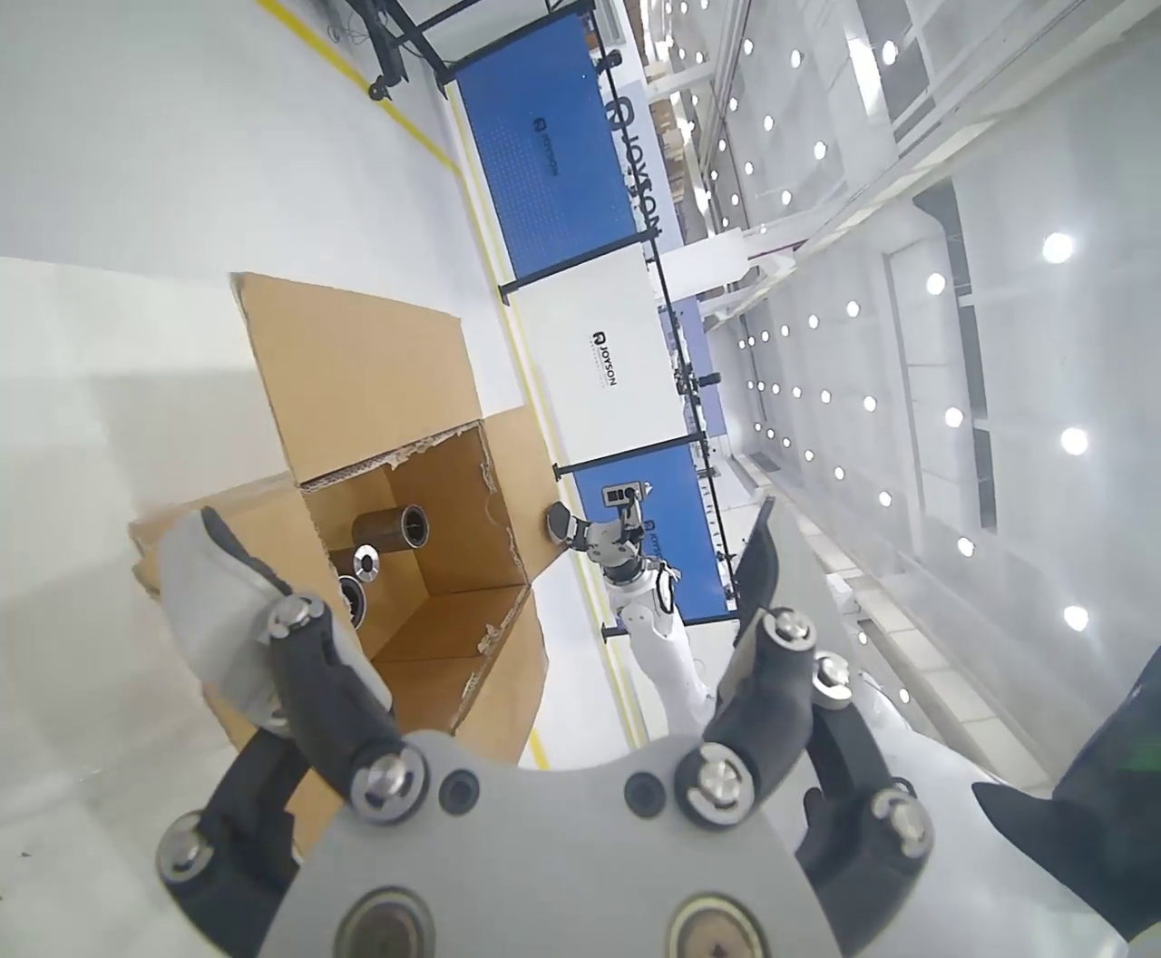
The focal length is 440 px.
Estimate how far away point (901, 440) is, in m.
5.347
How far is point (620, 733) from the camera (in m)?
3.534
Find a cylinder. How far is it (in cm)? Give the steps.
Location: (393, 530)
Endpoints: (353, 538), (427, 524)
Apparent size = √((427 - 353)² + (538 - 524)²) = 75 px
True size ≈ 8.3 cm
Distance from the camera = focal length · true size / apparent size = 440 · 8.3 / 75 = 48.7 cm
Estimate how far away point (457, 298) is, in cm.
240.9
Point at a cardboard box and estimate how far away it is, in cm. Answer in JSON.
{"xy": [368, 384], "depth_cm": 31.4}
